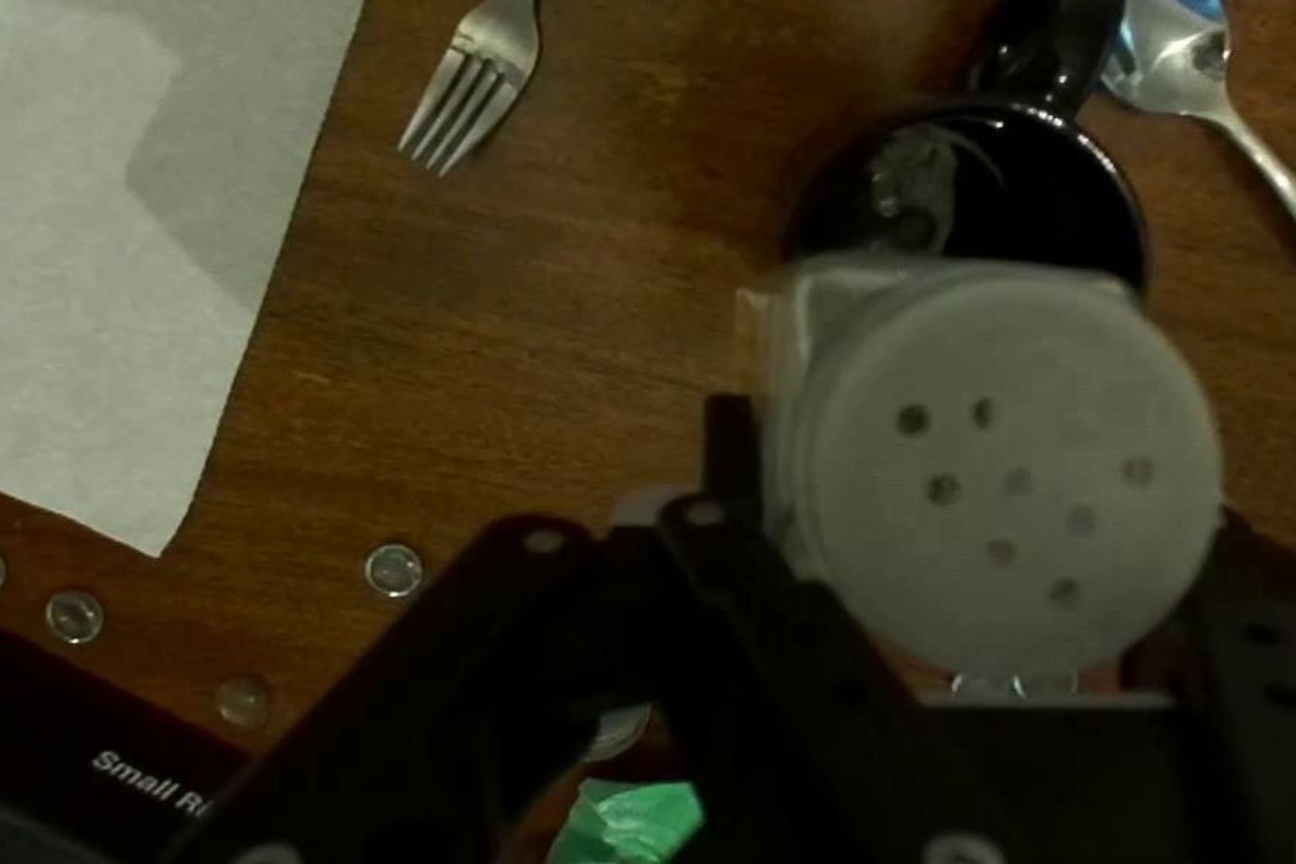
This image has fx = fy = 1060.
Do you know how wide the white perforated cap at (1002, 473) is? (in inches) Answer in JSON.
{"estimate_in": 1.9}
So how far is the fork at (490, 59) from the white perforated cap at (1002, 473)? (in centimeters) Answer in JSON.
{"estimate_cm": 23.5}
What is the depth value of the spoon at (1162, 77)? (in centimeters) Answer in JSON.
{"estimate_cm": 29.8}
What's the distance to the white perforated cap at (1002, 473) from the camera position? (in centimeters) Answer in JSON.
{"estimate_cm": 12.1}
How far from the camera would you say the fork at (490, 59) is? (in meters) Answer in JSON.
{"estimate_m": 0.312}
